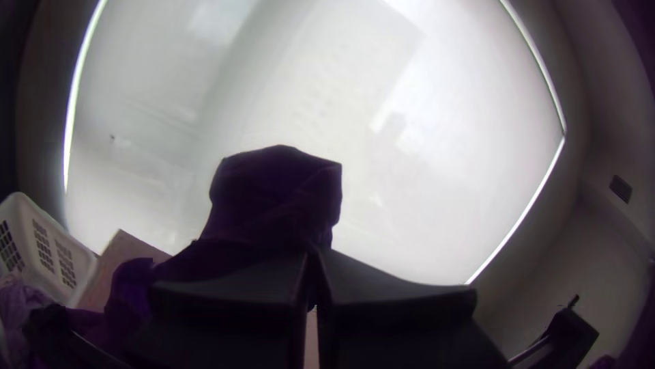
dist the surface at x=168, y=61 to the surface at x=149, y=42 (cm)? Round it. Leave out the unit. 9
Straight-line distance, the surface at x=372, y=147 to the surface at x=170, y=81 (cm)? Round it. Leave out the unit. 55
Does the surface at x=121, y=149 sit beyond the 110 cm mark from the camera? Nope
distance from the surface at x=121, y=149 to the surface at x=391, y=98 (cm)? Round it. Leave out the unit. 76
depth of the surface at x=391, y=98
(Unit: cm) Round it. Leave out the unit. 56
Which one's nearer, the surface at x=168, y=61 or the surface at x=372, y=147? surface at x=168, y=61
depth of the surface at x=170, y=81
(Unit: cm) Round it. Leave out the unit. 46
